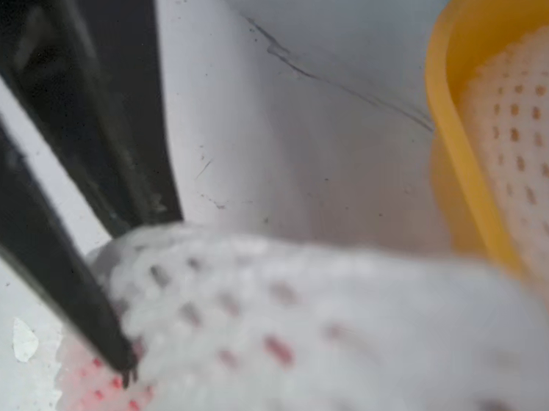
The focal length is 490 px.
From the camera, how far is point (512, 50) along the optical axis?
0.608 ft

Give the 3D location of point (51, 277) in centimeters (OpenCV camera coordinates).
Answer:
(-3.7, 1.1, 7.7)

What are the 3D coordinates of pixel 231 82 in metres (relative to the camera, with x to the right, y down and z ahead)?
(-0.023, -0.057, 0.242)

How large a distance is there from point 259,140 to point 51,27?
15.4cm

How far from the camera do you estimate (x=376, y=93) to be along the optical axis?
23.1 cm

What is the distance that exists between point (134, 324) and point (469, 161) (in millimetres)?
97

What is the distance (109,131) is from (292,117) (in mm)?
156

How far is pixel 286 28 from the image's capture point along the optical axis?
0.253m

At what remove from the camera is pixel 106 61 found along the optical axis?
75 mm

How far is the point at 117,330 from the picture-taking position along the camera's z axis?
0.288ft

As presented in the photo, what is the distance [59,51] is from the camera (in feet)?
0.259

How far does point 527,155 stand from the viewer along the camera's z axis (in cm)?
13.8

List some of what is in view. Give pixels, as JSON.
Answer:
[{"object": "white foam net", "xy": [333, 390]}]

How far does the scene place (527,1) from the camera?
0.178 m
